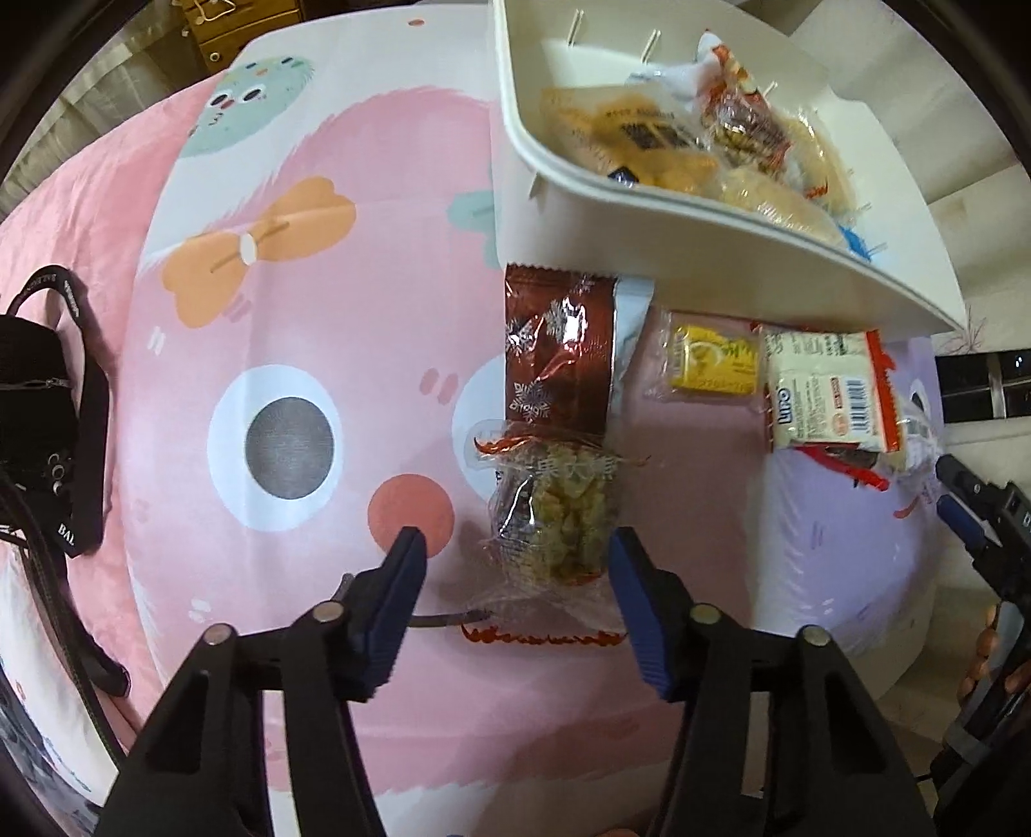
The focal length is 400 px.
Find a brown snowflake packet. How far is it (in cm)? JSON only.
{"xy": [560, 315], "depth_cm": 12.8}
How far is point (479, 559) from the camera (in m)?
0.15
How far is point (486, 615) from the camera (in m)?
0.15
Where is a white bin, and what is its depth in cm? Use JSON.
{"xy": [710, 257], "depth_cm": 10.6}
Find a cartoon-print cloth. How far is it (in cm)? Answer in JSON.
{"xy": [313, 361], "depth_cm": 14.6}
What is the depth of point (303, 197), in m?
0.15
